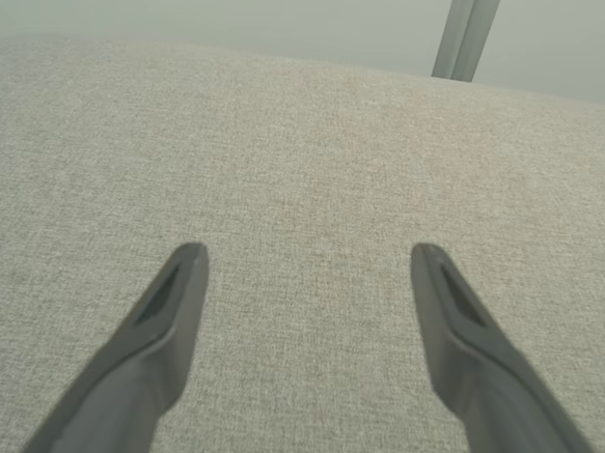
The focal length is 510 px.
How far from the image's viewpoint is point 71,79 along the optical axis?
14.63 inches

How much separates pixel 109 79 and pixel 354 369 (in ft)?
0.97

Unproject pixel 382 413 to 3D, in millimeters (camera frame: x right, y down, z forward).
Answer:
(31, 71, 191)

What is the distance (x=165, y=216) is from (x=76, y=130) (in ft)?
0.35

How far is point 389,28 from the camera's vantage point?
74.8 cm

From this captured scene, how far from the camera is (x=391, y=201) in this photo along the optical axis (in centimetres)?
28.5

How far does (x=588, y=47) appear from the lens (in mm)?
763

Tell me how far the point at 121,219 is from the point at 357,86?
24.5cm

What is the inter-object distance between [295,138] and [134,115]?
0.355ft

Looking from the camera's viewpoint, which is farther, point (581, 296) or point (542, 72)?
point (542, 72)

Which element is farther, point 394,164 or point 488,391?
point 394,164

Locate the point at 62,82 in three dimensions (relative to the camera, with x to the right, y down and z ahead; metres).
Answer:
(-0.177, -0.108, 0.367)

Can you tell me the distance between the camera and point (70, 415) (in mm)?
68

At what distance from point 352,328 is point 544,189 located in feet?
0.57

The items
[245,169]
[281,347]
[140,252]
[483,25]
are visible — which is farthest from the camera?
[483,25]

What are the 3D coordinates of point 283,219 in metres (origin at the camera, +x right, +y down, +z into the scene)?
(-0.009, -0.005, 0.262)

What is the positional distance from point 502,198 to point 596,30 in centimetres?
61.6

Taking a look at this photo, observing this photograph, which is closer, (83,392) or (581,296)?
(83,392)

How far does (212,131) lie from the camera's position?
1.059ft

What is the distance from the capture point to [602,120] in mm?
432

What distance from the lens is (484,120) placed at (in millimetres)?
387

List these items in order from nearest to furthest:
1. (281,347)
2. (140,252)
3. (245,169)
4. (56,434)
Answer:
(56,434) → (281,347) → (140,252) → (245,169)

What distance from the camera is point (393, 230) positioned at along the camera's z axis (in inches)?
10.49
